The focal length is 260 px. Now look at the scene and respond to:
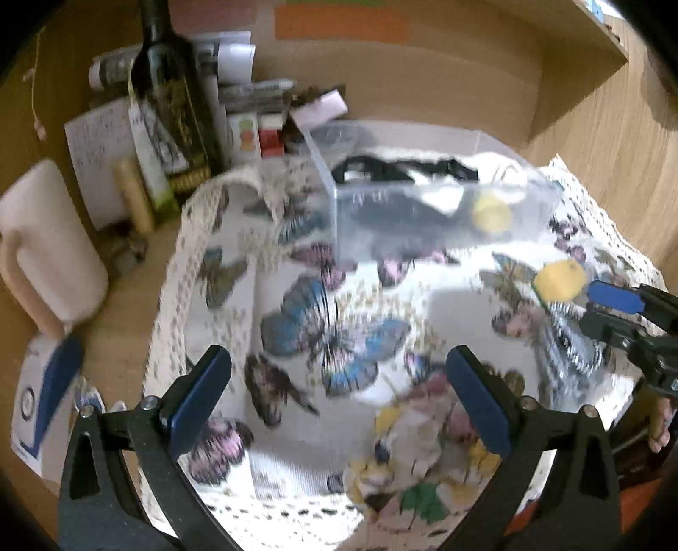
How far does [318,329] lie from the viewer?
0.541 ft

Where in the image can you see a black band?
[403, 170]

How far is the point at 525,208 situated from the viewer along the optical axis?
20.4cm

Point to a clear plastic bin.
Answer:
[424,212]

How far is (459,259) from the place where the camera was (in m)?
0.218

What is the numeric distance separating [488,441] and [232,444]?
11.7 centimetres

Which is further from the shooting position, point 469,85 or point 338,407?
point 469,85

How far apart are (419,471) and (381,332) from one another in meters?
0.095

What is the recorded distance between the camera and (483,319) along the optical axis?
0.567 feet

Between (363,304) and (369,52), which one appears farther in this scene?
(369,52)

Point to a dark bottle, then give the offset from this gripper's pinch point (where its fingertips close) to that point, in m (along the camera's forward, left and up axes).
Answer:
[174, 93], offset (0.023, 0.145, 0.193)

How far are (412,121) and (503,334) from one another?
386 millimetres

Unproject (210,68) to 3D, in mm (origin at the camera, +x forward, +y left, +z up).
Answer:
(190, 140, 224)

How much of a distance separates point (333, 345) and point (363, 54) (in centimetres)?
40.9

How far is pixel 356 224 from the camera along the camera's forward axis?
0.178 metres

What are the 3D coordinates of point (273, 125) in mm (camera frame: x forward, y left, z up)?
(271, 78, 179)

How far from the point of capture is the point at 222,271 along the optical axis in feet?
0.641

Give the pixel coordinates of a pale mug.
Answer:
[47, 242]

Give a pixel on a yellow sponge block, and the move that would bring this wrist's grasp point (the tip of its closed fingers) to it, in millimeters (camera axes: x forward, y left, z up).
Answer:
[559, 280], offset (31, -189, 29)

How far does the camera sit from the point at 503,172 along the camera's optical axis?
0.228 metres

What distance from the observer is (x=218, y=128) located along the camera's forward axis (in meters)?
0.237

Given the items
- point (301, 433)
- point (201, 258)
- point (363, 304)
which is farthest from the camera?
point (201, 258)

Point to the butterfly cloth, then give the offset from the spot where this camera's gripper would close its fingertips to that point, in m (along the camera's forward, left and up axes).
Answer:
(322, 322), offset (0.038, 0.010, 0.002)
